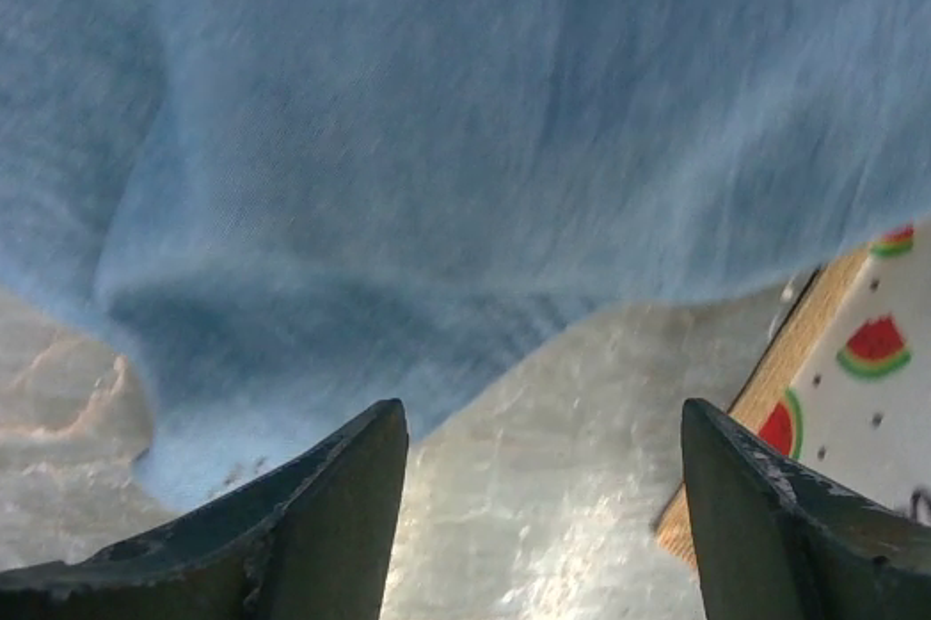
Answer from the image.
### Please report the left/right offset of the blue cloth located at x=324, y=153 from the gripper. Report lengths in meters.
Left by 0.036 m

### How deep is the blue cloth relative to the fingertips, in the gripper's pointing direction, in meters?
0.018 m

